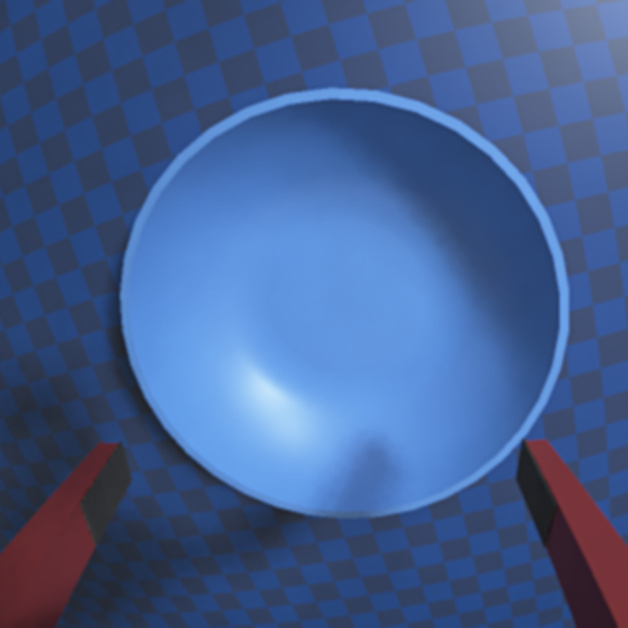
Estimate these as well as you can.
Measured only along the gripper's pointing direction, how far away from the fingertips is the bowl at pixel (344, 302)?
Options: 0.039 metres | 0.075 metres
0.075 metres
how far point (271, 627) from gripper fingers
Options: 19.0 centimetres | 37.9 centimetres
19.0 centimetres
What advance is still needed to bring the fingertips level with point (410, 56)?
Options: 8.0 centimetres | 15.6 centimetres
8.0 centimetres
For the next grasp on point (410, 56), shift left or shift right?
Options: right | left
right
